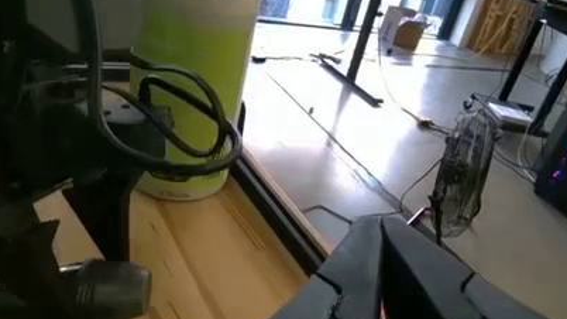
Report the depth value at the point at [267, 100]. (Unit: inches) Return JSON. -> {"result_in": 110}
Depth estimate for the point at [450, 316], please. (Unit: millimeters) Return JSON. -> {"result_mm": 59}
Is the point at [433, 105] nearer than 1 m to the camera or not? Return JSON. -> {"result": false}
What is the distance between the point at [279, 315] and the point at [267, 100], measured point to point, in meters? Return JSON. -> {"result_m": 2.76}
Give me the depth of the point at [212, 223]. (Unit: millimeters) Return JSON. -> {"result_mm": 458}
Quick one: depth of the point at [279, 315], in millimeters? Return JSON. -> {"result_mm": 61}
